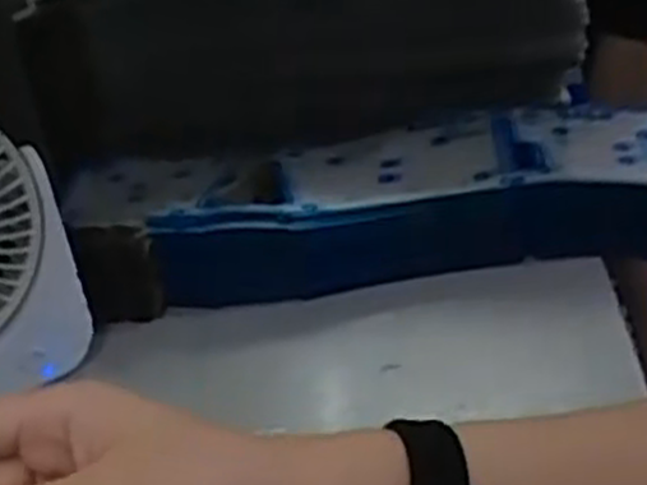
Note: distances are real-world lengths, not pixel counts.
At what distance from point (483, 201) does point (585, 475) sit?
32.6 centimetres

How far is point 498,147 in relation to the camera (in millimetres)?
699

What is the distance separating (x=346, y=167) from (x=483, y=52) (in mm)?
154

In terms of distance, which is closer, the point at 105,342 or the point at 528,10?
the point at 105,342

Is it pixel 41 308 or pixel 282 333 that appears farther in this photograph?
pixel 282 333

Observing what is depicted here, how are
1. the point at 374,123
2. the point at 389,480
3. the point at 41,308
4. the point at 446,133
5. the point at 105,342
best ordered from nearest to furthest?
the point at 389,480 < the point at 41,308 < the point at 105,342 < the point at 446,133 < the point at 374,123

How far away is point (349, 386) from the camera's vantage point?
1.948ft

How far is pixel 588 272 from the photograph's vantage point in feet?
2.202

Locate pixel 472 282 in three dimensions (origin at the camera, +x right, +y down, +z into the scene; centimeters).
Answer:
(9.6, 2.6, 66.4)

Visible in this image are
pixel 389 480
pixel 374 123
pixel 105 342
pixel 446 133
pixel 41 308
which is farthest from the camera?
pixel 374 123

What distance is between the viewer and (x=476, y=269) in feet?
2.207

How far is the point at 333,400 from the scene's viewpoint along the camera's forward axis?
59.1 centimetres

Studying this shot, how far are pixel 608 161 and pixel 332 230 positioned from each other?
191mm

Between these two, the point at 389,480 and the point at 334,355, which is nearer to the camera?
the point at 389,480

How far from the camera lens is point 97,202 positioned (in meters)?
0.730

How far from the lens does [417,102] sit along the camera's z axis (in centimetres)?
82.1

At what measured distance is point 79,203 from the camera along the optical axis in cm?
72.5

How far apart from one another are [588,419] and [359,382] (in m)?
0.221

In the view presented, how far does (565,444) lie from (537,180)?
12.80 inches

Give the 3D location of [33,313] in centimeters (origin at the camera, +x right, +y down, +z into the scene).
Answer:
(-17.2, 4.2, 58.5)

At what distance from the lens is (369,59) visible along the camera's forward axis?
761 mm

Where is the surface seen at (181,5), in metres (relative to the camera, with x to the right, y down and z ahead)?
(-0.111, -0.186, 0.790)

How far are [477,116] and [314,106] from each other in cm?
12.9
